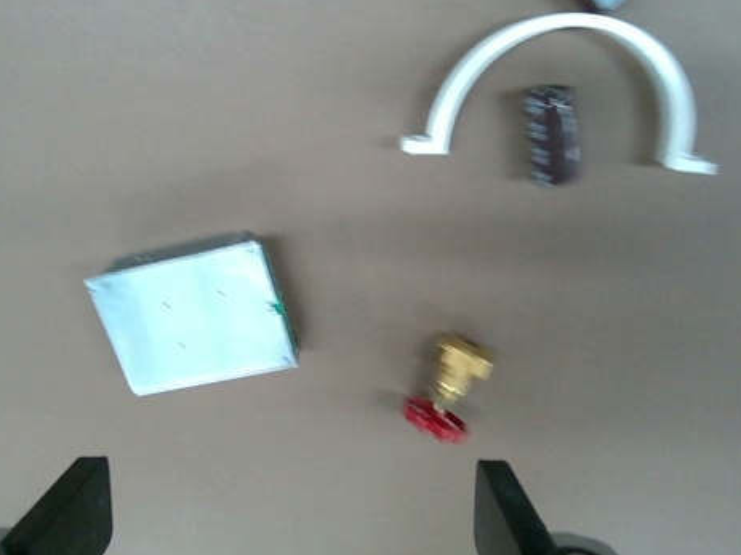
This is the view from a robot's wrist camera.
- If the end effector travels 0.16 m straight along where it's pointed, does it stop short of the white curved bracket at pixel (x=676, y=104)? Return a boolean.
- true
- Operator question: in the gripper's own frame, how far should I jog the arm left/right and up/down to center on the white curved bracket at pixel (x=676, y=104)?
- 0.225 m to the right, then 0.139 m up
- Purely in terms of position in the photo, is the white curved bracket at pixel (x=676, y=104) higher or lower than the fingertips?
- higher
